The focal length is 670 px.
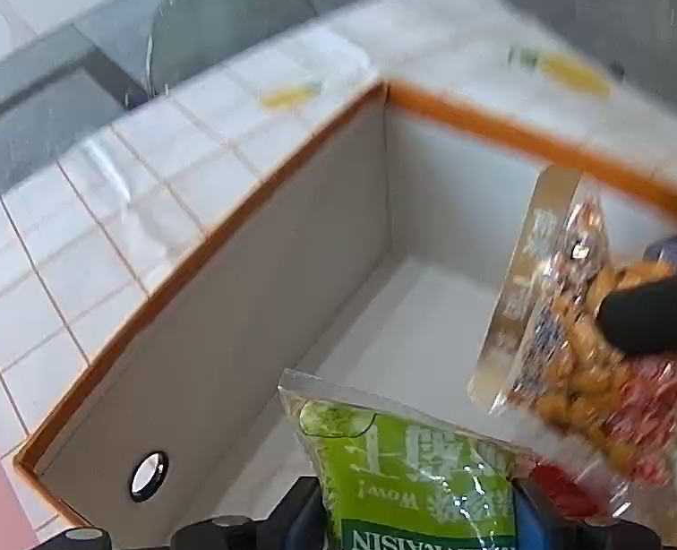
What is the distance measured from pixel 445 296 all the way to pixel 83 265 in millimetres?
206

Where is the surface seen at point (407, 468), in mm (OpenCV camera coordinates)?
(13, 38, 127)

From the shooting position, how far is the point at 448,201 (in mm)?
318

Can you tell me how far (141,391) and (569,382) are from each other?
136 mm

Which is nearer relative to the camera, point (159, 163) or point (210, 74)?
point (159, 163)

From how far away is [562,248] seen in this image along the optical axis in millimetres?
189

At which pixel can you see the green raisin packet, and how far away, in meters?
(420, 499), 0.123 meters

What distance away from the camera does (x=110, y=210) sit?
395 millimetres

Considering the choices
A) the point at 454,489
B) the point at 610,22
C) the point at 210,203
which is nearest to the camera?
the point at 454,489

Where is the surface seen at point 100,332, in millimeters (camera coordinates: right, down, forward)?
(-127, 28, 338)

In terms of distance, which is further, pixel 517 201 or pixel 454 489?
pixel 517 201

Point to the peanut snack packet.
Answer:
(603, 354)

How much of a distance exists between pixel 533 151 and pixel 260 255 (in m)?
0.118

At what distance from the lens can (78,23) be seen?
1.463 m

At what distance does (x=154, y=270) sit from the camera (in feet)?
1.183

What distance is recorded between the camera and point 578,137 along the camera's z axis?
403mm

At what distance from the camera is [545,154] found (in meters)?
0.263

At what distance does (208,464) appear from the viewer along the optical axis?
0.266 m

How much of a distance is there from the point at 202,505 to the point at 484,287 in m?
0.172
